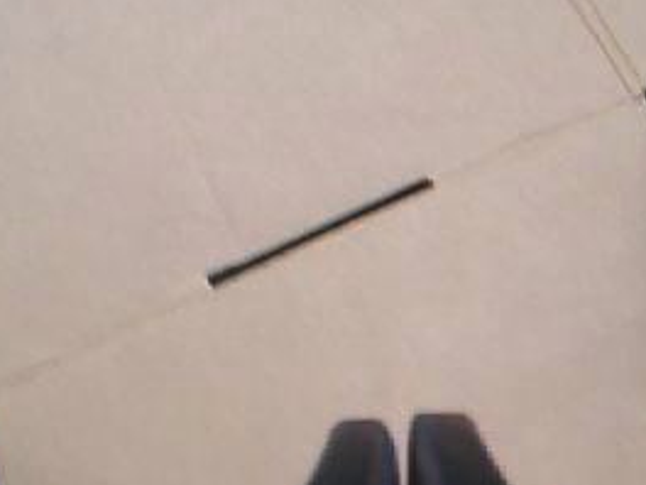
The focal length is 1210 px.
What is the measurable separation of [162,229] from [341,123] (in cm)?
5.3

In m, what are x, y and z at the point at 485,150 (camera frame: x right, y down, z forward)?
(0.042, -0.024, 0.310)

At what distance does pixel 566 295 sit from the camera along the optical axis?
294 mm

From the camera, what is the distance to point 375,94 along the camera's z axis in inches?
12.44

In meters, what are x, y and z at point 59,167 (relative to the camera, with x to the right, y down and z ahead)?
(-0.065, -0.019, 0.304)

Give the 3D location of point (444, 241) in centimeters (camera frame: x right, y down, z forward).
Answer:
(3.0, 0.0, 29.9)

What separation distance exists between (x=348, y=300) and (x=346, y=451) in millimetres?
184

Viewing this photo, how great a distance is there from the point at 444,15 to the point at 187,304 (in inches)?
4.21

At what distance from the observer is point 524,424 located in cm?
28.1

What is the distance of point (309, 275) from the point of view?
0.295 metres

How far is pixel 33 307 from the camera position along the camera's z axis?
0.289 metres

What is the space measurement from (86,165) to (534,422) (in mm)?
126

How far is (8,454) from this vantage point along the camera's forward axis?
275 millimetres

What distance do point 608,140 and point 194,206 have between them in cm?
10.8

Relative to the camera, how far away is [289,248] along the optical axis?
29.9cm

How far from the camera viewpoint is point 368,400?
0.282 metres

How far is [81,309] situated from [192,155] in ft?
0.157

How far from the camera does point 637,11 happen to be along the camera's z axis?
0.329m
